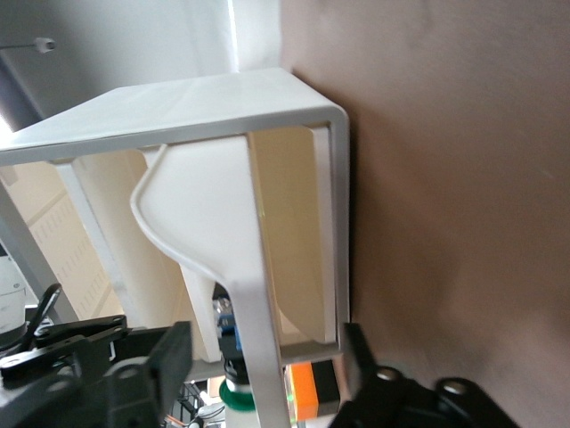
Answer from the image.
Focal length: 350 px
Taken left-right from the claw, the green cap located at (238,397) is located 2.1cm left.
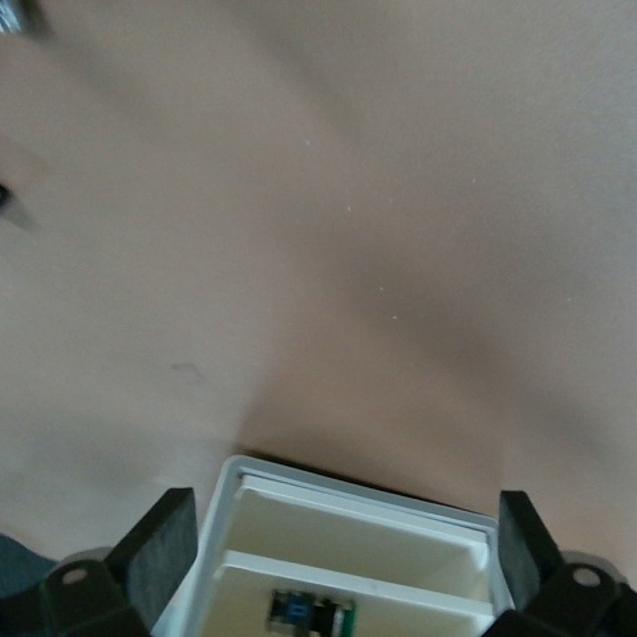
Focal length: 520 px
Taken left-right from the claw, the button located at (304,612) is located 5.5cm left.
